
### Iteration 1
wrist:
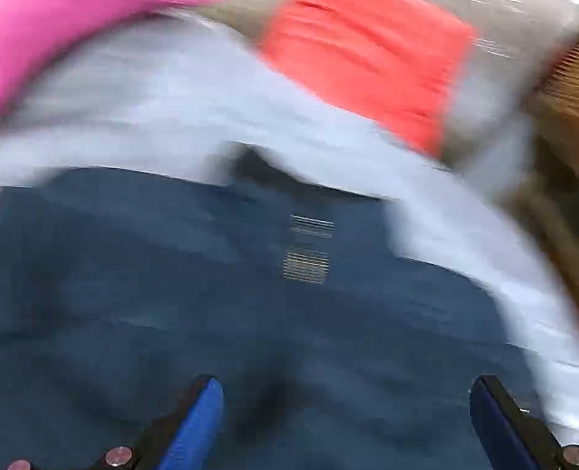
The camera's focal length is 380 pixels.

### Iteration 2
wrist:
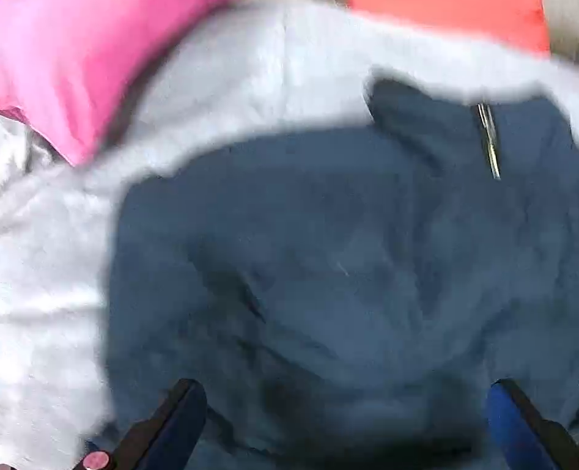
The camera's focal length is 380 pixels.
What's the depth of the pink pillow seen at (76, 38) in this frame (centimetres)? 25.9
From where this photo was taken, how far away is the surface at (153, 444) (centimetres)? 7.2
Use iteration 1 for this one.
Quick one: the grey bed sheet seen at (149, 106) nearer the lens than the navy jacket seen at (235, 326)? No.
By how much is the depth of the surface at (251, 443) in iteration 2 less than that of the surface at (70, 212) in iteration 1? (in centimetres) 9.6
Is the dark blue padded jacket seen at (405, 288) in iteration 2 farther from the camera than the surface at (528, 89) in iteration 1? No.
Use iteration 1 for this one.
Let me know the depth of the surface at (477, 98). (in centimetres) 82.7
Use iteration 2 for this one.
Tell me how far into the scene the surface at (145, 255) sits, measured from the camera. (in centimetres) 19.5
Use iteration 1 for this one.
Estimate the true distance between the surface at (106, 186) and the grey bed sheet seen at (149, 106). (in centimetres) 16.8
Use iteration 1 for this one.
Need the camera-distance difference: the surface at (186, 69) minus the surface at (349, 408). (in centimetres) 23.2
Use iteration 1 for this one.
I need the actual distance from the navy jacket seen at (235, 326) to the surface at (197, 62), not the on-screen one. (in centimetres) 36.6
